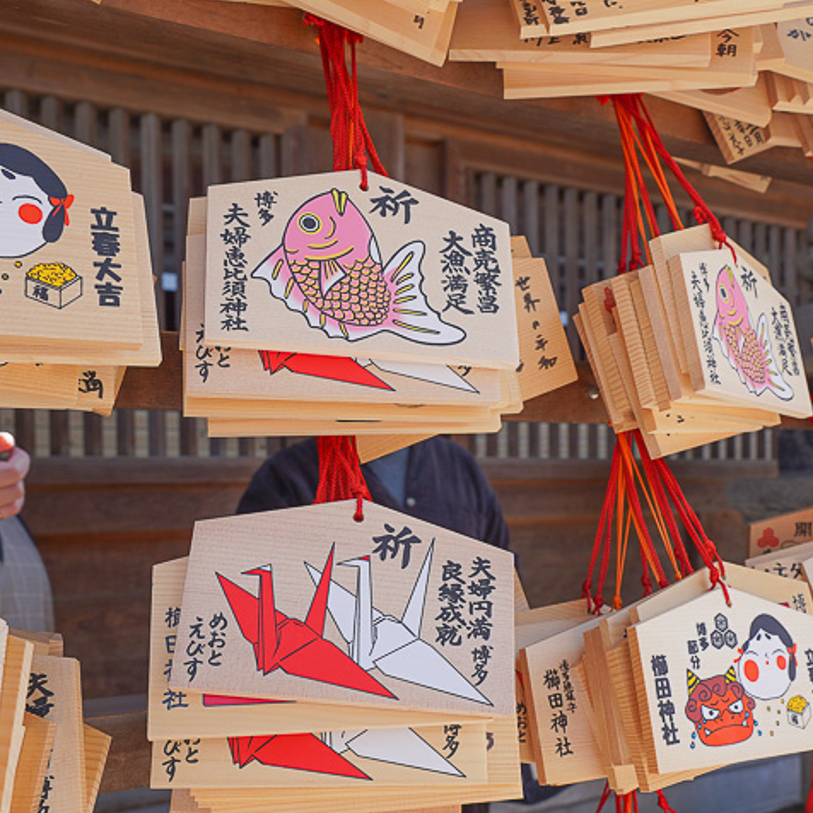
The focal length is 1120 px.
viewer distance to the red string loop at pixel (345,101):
461 millimetres
